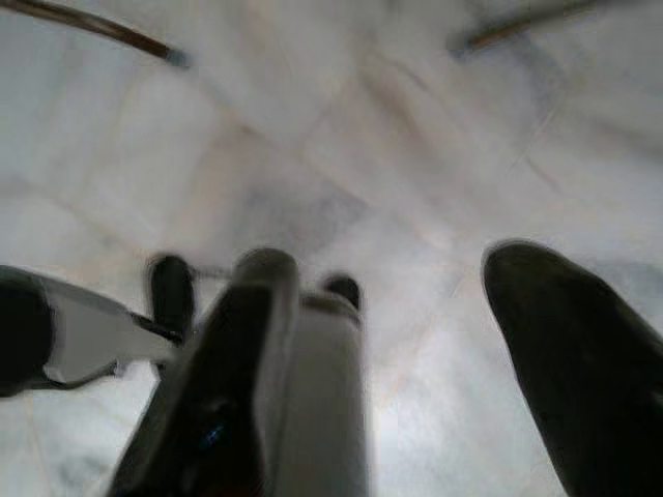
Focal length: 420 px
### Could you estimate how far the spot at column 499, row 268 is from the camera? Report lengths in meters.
About 0.093 m from the camera.

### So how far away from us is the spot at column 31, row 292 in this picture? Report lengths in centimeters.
I'd say 32.3 cm.

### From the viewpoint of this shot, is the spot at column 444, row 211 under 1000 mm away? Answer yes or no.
yes

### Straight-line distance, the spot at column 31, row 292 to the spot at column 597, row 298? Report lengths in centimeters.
Estimated: 37.6 cm.

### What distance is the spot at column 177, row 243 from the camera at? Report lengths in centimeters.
Roughly 64.8 cm from the viewpoint.

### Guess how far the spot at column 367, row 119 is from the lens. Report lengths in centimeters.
Its depth is about 64.9 cm.

